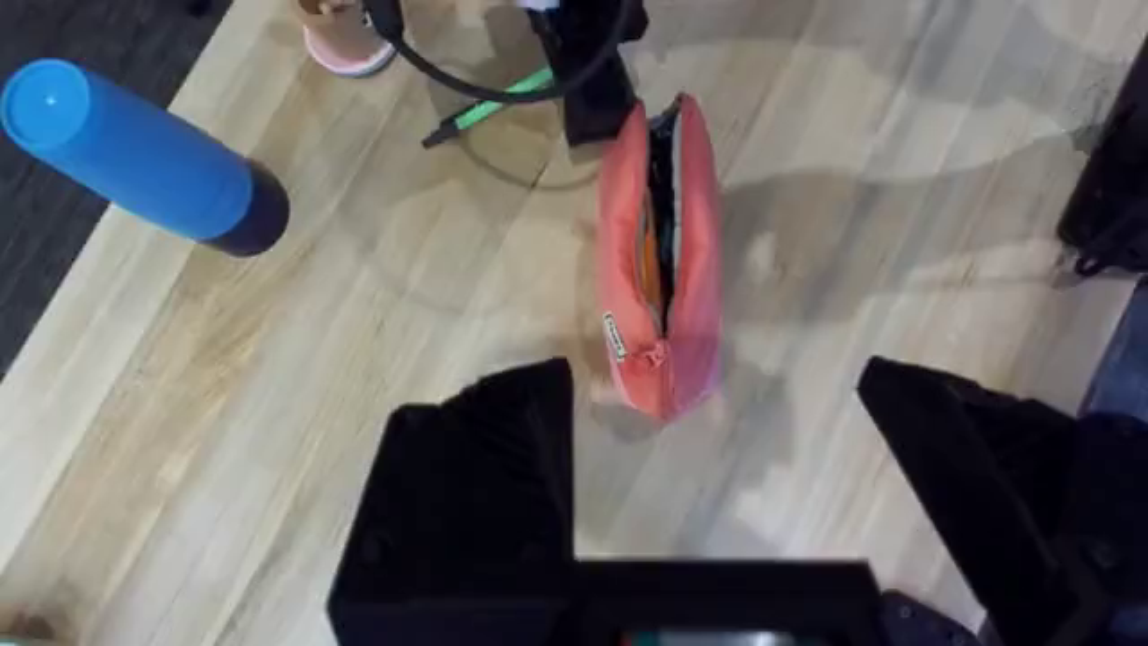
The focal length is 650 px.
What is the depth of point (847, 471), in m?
0.494
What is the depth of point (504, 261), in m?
0.529
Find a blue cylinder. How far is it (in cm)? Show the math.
Location: (135, 153)
Endpoints: (118, 205), (169, 112)
Size in the image = √((169 − 118)² + (205 − 112)²) = 106 px
Actual size ≈ 6.7 cm
Depth = focal length × actual size ÷ size in the image = 650 × 6.7 ÷ 106 = 41.1 cm
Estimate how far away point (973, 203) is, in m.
0.513
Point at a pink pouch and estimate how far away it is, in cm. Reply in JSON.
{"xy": [660, 252], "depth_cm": 46.5}
